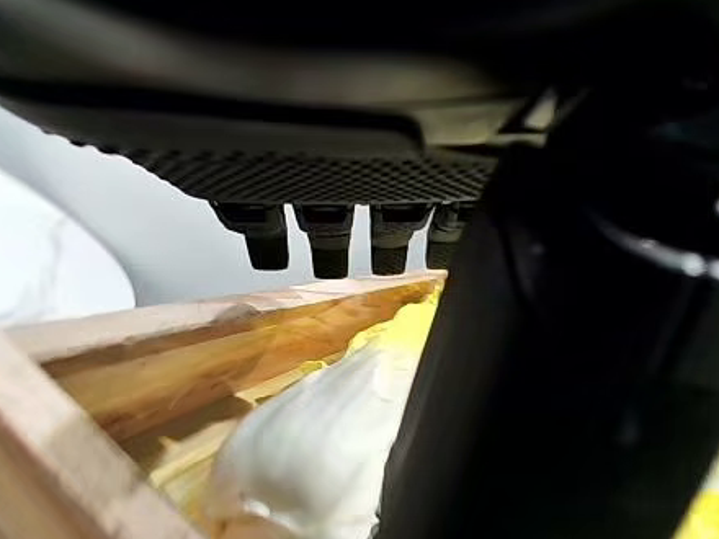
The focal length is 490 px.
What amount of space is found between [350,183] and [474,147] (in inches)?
0.90

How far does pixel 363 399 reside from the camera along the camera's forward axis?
0.14m

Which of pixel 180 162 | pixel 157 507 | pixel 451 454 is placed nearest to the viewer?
pixel 451 454

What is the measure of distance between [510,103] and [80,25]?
41 mm

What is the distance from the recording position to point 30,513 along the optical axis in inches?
3.63

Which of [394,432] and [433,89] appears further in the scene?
[394,432]

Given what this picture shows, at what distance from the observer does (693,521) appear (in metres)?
0.17

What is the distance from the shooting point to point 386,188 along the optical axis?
8.0cm

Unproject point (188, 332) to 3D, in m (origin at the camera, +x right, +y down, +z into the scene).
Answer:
(-0.056, 0.021, 0.162)

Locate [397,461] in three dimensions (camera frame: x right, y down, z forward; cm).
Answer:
(0.5, 2.6, 6.4)

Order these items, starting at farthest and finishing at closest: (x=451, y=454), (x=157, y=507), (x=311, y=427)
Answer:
(x=311, y=427)
(x=157, y=507)
(x=451, y=454)

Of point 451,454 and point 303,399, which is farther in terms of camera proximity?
point 303,399

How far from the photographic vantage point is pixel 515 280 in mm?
47

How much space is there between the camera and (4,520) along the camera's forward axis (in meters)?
0.10

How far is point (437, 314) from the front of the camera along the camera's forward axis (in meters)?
0.06

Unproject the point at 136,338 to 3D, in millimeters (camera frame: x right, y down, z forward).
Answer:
(-65, 20, 144)

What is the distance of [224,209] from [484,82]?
0.10 m

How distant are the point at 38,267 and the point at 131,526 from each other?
2.496 ft

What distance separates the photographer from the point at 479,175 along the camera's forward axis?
0.235 feet

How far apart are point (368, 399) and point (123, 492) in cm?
6.6

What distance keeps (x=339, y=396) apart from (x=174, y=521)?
0.06 m

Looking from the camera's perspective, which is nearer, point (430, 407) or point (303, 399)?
point (430, 407)

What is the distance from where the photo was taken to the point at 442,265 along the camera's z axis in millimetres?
134
